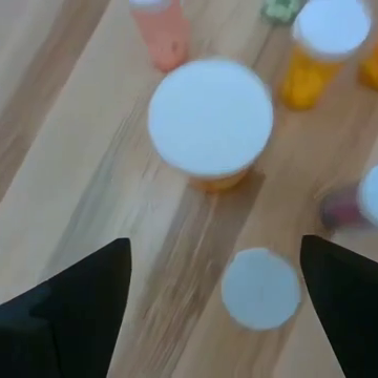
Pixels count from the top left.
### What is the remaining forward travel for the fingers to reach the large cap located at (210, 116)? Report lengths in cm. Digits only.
2.9

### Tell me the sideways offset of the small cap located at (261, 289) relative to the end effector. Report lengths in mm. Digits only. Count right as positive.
+17

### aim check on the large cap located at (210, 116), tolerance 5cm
yep

